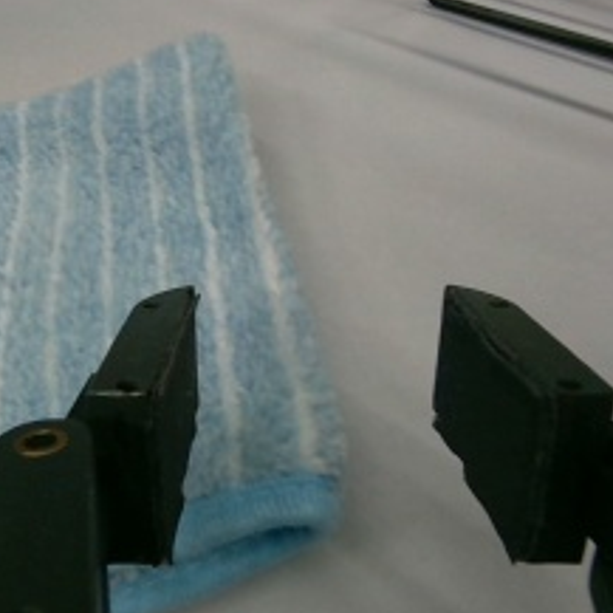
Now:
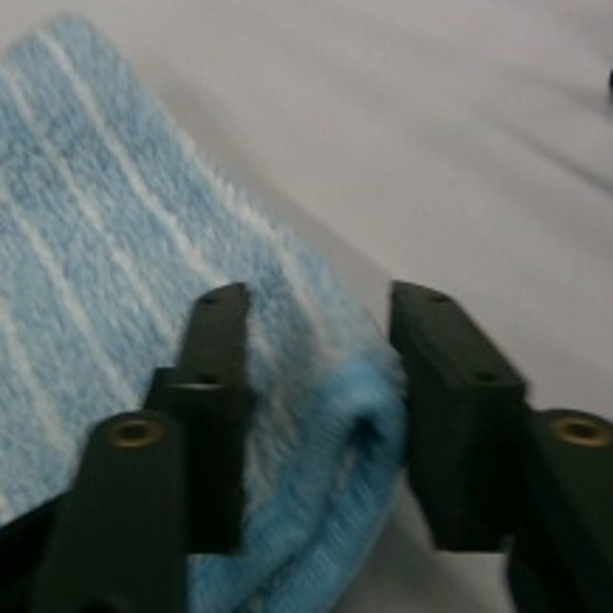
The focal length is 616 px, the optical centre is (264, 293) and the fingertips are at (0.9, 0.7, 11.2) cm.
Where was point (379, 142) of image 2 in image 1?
[270, 51]
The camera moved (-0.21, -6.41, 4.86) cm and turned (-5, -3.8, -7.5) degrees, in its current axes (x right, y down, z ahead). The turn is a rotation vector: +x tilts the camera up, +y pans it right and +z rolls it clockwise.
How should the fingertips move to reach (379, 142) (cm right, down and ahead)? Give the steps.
Match in image 1: (270, 51)
Lens distortion: small
With the camera's turn undone = (270, 51) rotated by (5, 3.8, 7.5) degrees = (349, -9)
Disparity in y = -9 − 142 = -151 px
Pixels from centre = -9 − 293 = -302 px
Depth = (focal length × move down − pixels from centre × move ahead) ÷ disparity = (616 × (-6.41) − (-302) × 4.86) ÷ (-151) = (-3948.56 − (-1467.72)) ÷ (-151) = -2480.84 ÷ (-151) = 16.4 cm
Right of the camera = (x − centre x) × depth ÷ focal length = (379 − 264) × 16.4 ÷ 616 = 3.1 cm
Down from the camera = (y − centre y) × depth ÷ focal length = (142 − 293) × 16.4 ÷ 616 = -4.0 cm
Offset = (right, down, depth) − fingertips = (3.1, -4.0, 16.4) − (0.9, 0.7, 11.2) = (2.2, -4.7, 5.2) cm
Between the fingers? no
